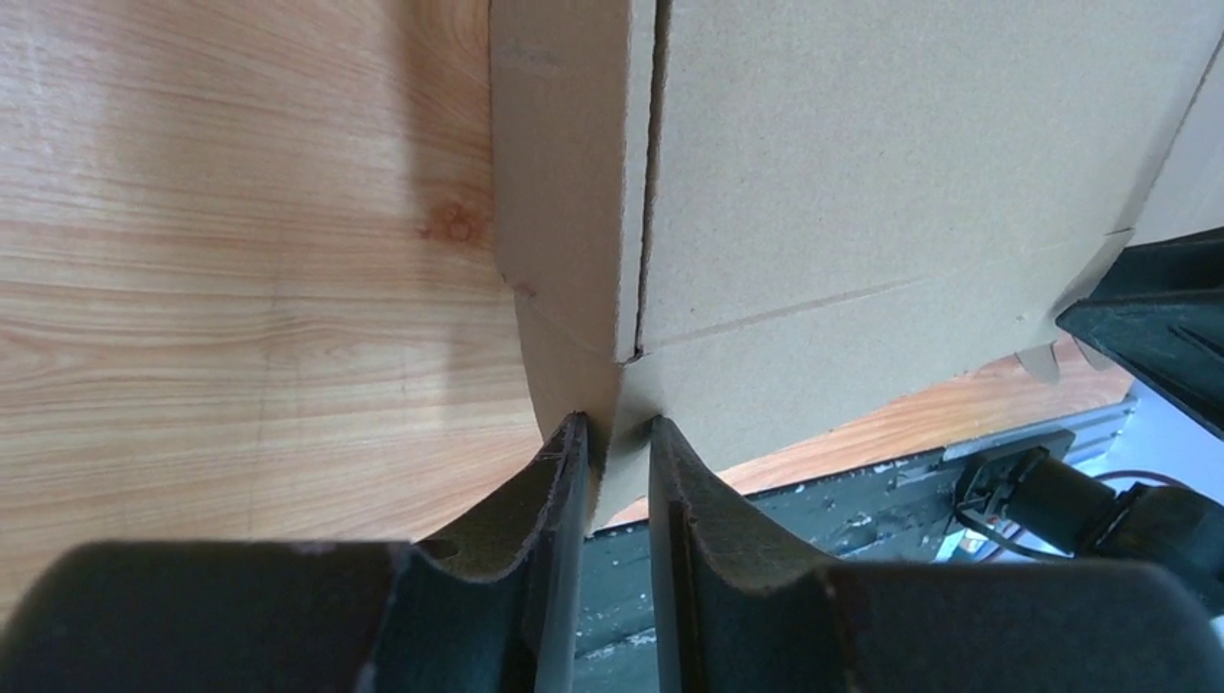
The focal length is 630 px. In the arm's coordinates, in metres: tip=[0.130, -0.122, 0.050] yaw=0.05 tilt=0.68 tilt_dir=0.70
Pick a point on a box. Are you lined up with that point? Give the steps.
Box: pixel (866, 173)
Spot straight below the gripper: (544, 359)
Error right in the image ≈ 0.060 m
Error up in the image ≈ 0.055 m
Image right, in the arm's axes = (cos(yaw), sin(yaw)) = (cos(0.05), sin(0.05)) = (0.999, 0.050)
Image up, in the arm's axes = (-sin(yaw), cos(yaw)) = (-0.050, 0.999)
Move = error right * image right + error up * image up = 0.060 * (0.999, 0.050) + 0.055 * (-0.050, 0.999) = (0.057, 0.058) m
Target = tip + move = (0.130, -0.122) + (0.057, 0.058) = (0.187, -0.064) m
Distance to move = sqrt(0.057^2 + 0.058^2) = 0.081 m
Lined up (within 0.02 m)? 0.081 >= 0.02, so no
